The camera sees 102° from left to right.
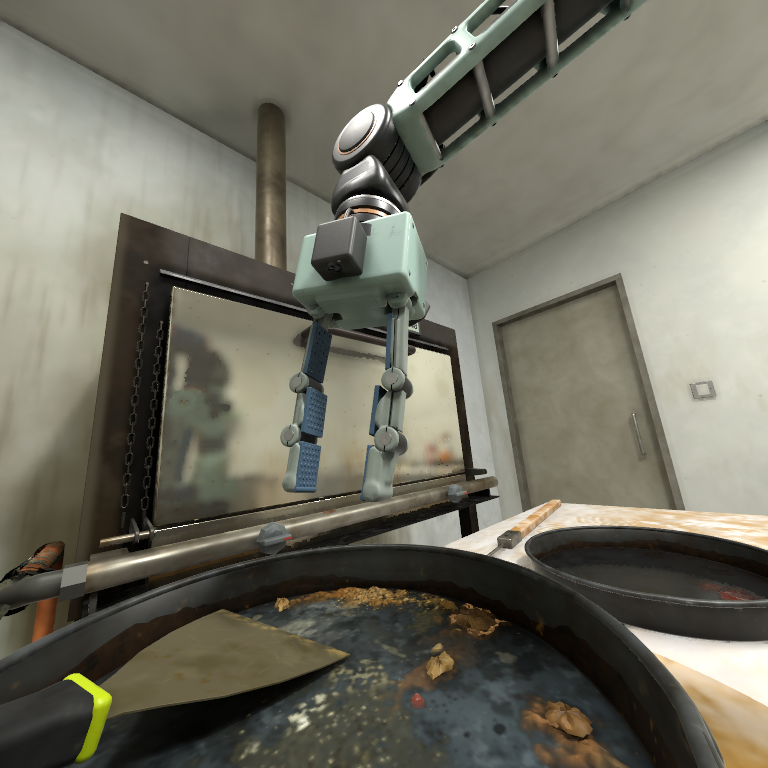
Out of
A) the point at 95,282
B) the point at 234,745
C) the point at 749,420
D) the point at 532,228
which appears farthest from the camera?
the point at 532,228

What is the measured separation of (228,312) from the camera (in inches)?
20.49

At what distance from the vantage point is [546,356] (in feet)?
7.602

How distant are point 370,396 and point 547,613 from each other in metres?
0.526

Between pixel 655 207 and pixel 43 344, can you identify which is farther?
pixel 655 207

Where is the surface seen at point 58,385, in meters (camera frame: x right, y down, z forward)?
(-0.993, 0.005, 0.935)

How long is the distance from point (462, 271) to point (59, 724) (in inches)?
115.91

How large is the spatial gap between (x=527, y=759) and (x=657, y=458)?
2301mm

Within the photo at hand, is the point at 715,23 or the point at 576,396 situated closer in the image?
the point at 715,23

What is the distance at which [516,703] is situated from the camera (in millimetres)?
152

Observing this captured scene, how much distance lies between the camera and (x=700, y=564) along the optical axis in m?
0.488

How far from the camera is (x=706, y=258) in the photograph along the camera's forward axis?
1683 mm

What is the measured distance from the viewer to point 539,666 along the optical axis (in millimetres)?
176

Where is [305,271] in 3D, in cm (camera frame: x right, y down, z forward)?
(-6.2, -8.8, 24.1)

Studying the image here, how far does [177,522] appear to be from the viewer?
0.415 m

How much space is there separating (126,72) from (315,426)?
5.996 ft

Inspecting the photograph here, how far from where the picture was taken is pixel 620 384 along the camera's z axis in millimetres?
1965

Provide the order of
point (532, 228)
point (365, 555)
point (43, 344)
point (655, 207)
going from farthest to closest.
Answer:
point (532, 228), point (655, 207), point (43, 344), point (365, 555)

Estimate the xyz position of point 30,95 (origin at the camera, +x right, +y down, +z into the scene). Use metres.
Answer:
(-1.196, -0.976, 1.037)

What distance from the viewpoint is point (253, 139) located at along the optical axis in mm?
1468

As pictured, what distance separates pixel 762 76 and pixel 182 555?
8.822 ft

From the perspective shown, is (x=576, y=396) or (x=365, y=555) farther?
(x=576, y=396)

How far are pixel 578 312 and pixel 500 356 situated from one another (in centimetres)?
61.3
